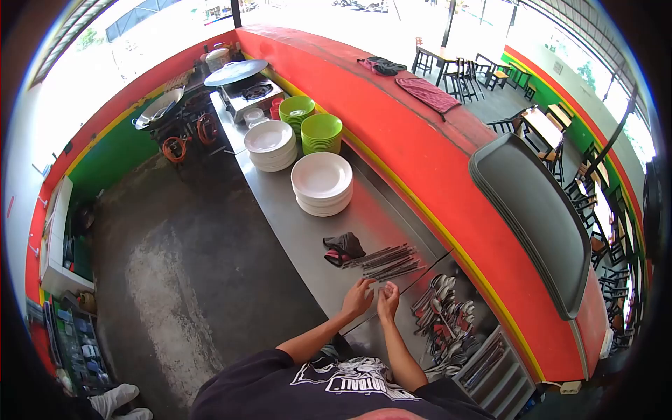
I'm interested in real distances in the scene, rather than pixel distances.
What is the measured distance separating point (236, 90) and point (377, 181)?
3.988 feet

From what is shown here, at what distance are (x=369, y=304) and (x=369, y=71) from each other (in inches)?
32.88

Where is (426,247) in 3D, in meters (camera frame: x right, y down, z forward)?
(0.367, 0.144, 0.785)

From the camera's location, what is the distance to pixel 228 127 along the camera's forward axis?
4.044 ft

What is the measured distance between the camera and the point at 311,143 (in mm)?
892

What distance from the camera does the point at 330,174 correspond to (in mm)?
790

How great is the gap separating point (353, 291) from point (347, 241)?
211 mm

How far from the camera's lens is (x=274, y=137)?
908mm

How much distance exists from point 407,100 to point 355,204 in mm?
475

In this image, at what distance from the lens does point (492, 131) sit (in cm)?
58.9

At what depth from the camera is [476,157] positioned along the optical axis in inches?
16.98

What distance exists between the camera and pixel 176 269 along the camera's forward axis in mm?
1500

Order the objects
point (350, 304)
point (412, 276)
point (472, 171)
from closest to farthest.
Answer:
point (472, 171)
point (350, 304)
point (412, 276)

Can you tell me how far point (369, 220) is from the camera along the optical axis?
0.87m

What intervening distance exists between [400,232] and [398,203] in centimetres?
13.3

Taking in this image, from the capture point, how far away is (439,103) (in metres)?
0.63

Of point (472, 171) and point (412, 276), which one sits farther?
point (412, 276)

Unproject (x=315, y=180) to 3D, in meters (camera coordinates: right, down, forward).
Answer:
(-0.069, -0.111, 0.788)

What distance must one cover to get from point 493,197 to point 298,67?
1.17 m

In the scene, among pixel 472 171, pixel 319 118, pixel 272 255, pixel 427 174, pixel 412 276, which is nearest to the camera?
pixel 472 171

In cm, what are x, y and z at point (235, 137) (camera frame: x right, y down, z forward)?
(-60.5, -44.6, 116.2)

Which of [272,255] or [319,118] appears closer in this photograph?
[319,118]

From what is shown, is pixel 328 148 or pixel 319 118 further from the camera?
pixel 328 148
